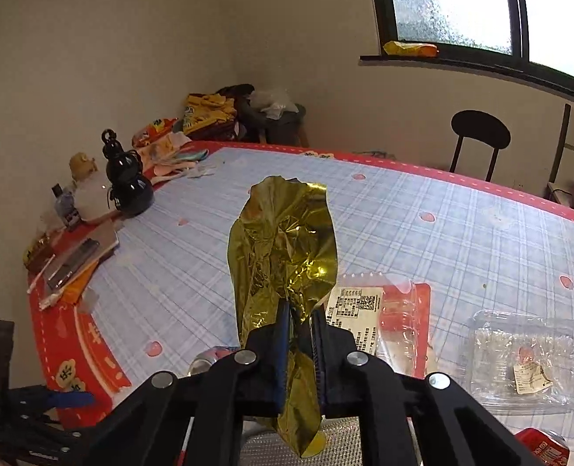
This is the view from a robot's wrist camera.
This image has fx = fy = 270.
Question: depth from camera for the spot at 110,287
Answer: About 0.411 m.

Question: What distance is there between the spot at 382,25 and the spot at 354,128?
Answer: About 0.574 m.

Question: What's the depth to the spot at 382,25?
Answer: About 0.933 m.

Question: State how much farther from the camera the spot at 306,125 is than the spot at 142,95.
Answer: About 0.431 m.

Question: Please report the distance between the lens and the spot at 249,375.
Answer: About 0.071 m.

